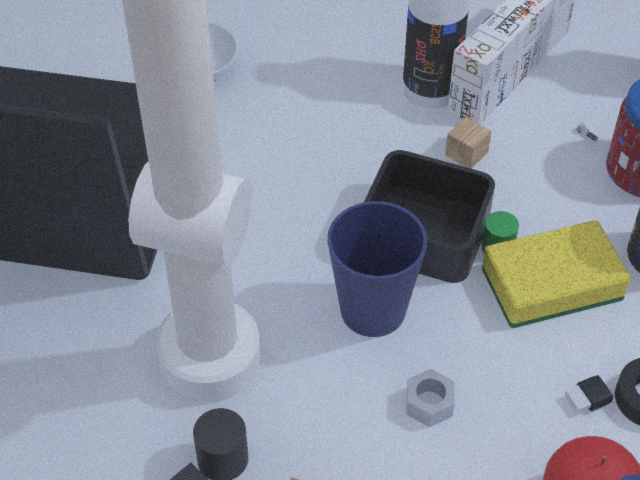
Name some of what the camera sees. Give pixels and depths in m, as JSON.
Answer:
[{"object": "cylinder", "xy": [499, 228], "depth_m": 1.099}, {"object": "cube", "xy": [468, 143], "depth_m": 1.171}]

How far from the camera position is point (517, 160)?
3.932ft

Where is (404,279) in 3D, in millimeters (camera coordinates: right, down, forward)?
(69, 32, 994)

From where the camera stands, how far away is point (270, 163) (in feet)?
3.923

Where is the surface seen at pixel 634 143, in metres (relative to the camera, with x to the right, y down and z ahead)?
(0.288, -0.088, 1.119)

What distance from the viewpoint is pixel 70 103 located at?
1.231m

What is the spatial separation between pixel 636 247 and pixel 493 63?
0.225 meters

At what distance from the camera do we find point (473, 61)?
1.169m

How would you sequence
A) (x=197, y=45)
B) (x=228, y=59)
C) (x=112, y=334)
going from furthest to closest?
(x=228, y=59) → (x=112, y=334) → (x=197, y=45)

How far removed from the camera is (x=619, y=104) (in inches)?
49.11

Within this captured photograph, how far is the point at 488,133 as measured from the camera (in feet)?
3.868

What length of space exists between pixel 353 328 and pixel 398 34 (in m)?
0.392

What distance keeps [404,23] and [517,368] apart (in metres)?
0.450

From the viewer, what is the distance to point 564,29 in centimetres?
130.1

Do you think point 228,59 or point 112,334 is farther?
point 228,59

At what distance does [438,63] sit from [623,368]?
0.357 m

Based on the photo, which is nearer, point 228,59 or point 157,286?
point 157,286

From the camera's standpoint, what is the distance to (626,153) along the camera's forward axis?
1.135m
